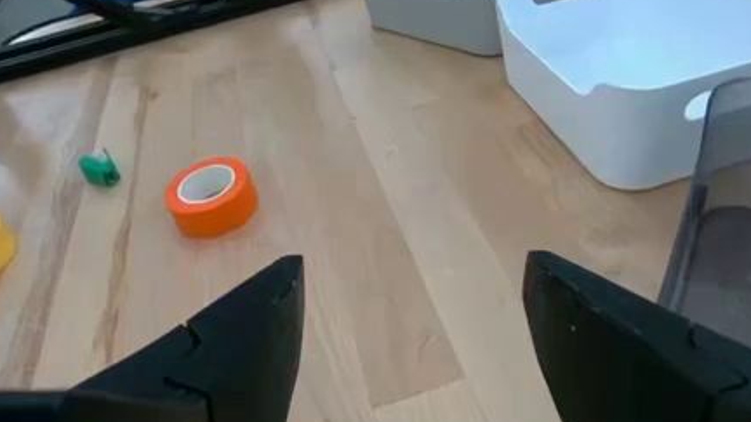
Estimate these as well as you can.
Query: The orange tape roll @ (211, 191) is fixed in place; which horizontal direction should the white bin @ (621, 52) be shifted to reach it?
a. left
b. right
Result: a.
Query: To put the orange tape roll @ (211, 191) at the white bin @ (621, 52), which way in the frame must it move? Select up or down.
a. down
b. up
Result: b.
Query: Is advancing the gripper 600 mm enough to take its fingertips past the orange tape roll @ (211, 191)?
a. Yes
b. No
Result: a.
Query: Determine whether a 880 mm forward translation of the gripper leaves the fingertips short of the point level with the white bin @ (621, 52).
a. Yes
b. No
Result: b.
